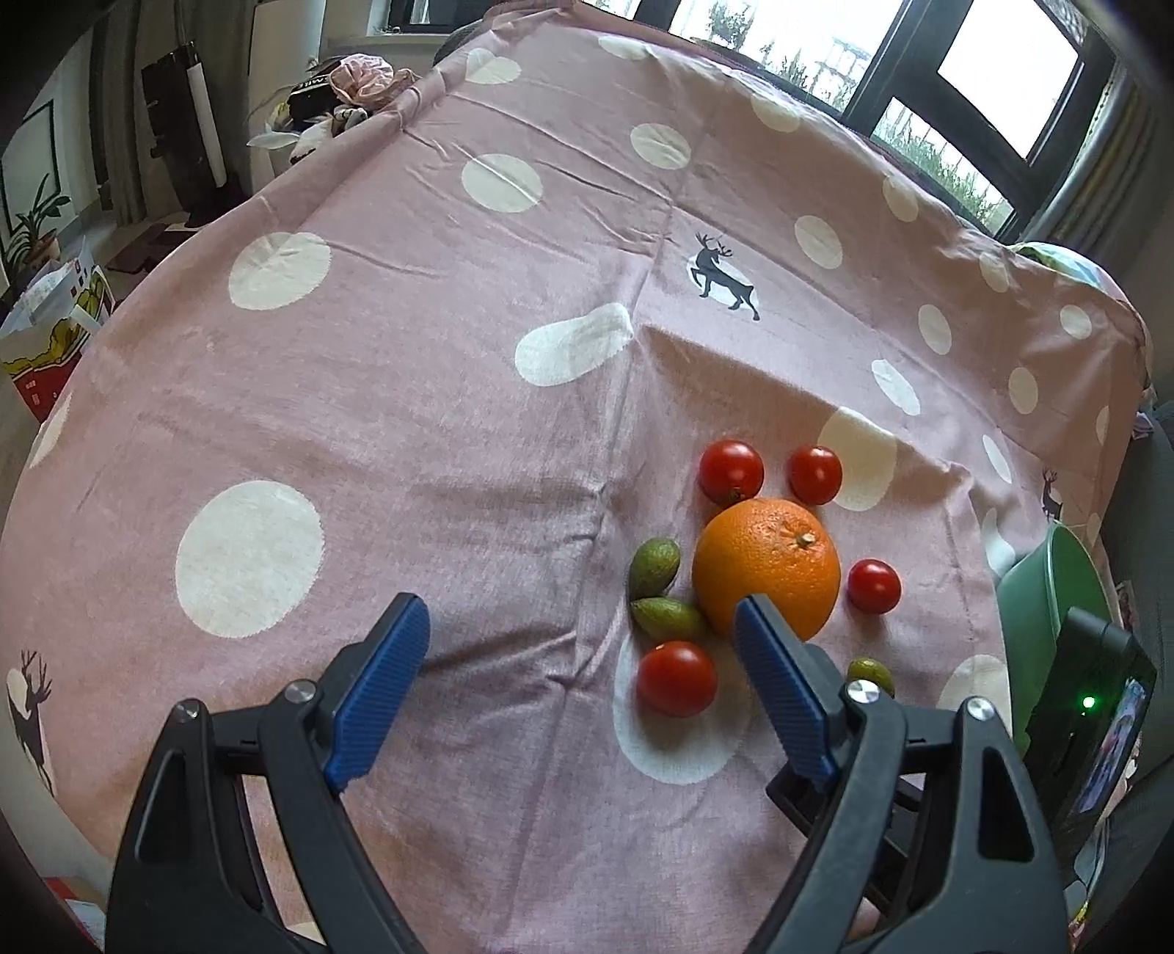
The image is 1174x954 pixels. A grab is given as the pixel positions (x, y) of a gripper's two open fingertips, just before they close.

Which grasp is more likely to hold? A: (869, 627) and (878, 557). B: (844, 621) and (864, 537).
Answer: A

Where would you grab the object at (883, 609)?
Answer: [[840, 564], [900, 609]]

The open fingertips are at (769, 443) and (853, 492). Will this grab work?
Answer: Yes

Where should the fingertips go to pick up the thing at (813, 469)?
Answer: [[762, 451], [858, 497]]

